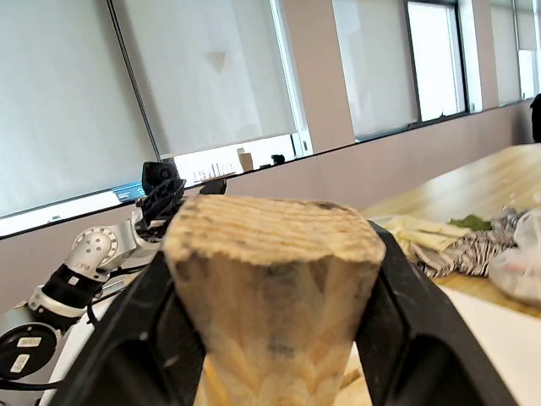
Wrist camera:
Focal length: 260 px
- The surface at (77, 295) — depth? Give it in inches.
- 13.8 in
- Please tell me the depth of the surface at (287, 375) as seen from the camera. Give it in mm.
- 72 mm
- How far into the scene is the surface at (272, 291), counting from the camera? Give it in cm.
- 6.0 cm
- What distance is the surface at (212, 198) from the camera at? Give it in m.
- 0.072 m
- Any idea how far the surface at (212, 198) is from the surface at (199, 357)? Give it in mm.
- 44 mm
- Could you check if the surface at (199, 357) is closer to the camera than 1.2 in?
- No
